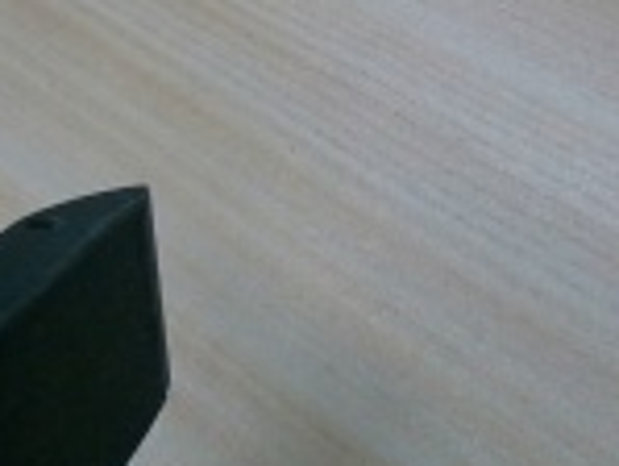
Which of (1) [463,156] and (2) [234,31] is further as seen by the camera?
(2) [234,31]

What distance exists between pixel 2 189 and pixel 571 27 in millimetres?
90

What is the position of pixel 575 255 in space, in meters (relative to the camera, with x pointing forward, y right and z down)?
(0.118, 0.036, 0.003)

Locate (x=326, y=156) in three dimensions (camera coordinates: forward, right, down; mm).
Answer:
(136, 3, -12)

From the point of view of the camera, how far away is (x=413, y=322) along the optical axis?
0.119 metres

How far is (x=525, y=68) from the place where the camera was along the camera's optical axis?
13.5 centimetres

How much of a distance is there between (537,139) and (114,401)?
0.242ft

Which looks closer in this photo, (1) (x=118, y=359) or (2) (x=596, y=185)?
(1) (x=118, y=359)

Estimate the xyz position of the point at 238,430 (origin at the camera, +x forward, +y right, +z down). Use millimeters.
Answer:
(118, -8, 24)

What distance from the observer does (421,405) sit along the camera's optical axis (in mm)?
113

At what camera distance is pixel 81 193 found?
0.143 meters

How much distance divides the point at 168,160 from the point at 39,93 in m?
0.029

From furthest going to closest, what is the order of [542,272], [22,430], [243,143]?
1. [243,143]
2. [542,272]
3. [22,430]

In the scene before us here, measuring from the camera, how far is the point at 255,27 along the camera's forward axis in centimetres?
15.3

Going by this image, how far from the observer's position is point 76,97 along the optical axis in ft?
0.505

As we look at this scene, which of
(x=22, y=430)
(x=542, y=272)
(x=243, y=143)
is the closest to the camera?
(x=22, y=430)

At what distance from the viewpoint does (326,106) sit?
0.463ft

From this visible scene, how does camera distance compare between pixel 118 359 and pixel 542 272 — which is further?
pixel 542 272

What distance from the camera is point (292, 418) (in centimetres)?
11.7

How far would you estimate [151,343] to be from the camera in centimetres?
8.5

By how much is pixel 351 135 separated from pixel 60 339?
0.073 metres

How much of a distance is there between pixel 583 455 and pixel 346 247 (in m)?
0.043

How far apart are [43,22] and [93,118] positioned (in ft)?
0.084
